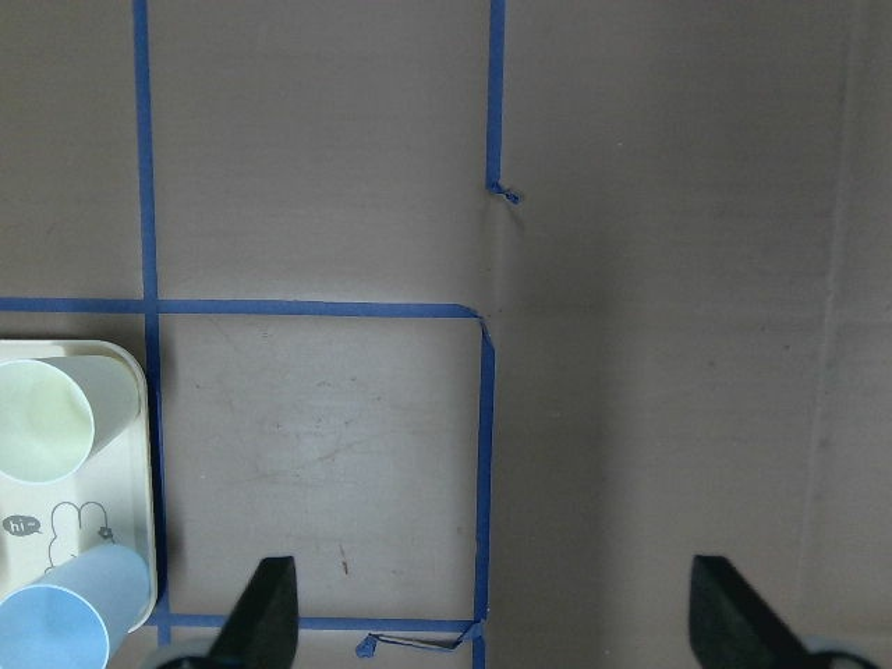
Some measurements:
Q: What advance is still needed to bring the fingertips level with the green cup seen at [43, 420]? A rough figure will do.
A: ~28 centimeters
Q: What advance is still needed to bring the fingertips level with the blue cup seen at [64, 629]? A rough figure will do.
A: ~27 centimeters
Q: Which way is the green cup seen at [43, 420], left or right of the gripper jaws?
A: left
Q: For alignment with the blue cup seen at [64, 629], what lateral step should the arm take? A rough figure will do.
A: 28 centimeters left
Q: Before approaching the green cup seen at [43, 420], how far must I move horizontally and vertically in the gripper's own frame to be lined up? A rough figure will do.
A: 30 centimeters left / 3 centimeters down
